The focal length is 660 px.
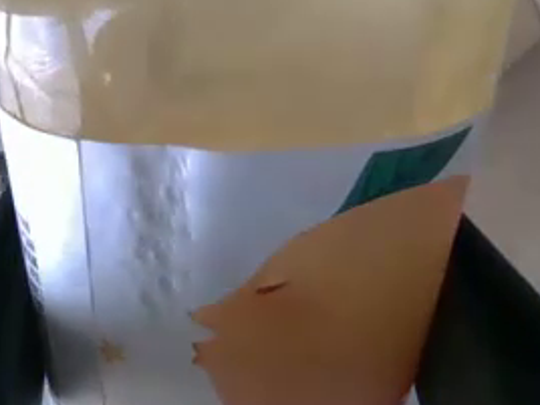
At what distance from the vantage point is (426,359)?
0.343ft

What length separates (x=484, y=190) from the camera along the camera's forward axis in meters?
0.817

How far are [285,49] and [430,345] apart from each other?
5.6cm

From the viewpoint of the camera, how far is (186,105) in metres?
0.066

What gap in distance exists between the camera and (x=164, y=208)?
0.229ft

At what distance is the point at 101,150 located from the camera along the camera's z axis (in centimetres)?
6.7

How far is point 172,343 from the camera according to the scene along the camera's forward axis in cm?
7.9

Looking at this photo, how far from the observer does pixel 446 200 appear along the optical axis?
83 mm

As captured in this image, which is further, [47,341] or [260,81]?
[47,341]

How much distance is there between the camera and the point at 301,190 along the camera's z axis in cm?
7.0

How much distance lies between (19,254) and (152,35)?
0.045 m

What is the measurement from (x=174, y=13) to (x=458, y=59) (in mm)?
31

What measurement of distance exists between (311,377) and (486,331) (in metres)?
0.023

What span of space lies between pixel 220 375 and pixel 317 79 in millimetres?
39

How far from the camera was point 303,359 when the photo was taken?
0.274 feet

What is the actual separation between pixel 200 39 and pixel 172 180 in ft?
0.048

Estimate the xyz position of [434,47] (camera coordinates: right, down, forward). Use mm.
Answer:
(16, -16, 72)

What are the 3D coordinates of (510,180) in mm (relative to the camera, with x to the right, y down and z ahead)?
(267, -25, 807)

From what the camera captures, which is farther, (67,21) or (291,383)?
(291,383)

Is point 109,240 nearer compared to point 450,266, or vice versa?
point 109,240

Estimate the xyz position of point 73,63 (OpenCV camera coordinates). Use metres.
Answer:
(-0.020, -0.014, 0.065)
